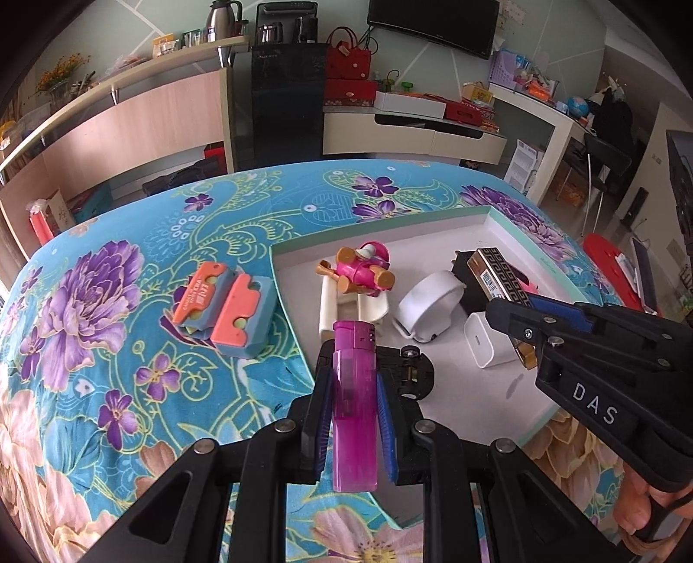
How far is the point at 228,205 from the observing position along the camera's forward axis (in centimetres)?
29.5

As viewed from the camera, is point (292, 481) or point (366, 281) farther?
point (366, 281)

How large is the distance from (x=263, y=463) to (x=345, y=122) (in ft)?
4.514

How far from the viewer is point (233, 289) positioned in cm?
20.5

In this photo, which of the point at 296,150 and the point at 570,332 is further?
the point at 296,150

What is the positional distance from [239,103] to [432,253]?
4.586 ft

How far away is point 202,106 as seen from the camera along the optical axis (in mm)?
852

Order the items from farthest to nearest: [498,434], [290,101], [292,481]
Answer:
1. [290,101]
2. [498,434]
3. [292,481]

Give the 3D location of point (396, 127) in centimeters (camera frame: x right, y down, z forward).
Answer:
(23.3, -93.5, 115.6)

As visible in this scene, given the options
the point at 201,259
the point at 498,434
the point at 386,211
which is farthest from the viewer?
the point at 386,211

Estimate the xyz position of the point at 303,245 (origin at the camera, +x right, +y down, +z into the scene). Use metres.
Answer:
(-0.044, -0.055, 0.234)

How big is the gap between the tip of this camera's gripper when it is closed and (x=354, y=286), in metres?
0.061

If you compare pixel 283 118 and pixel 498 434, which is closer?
pixel 498 434

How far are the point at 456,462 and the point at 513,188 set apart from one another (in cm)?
58.8

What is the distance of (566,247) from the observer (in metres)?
0.325

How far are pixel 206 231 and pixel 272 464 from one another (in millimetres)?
281

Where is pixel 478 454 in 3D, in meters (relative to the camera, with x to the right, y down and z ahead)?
(0.041, 0.048, 0.069)

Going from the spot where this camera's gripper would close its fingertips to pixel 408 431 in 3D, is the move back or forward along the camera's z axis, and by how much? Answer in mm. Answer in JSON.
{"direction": "back", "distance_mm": 52}

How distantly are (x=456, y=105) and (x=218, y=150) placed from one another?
1422mm

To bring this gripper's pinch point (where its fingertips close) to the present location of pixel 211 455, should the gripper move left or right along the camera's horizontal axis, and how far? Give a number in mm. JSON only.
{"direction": "left", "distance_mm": 41}

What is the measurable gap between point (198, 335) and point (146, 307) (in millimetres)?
72

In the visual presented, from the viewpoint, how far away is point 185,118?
0.859 meters

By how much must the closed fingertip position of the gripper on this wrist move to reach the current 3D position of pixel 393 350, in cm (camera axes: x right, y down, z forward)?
(2.8, -0.5, 4.2)

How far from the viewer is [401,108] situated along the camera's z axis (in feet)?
3.683

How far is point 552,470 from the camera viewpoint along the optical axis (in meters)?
0.135

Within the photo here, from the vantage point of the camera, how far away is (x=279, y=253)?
0.744 ft

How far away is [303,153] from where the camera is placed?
1123 millimetres
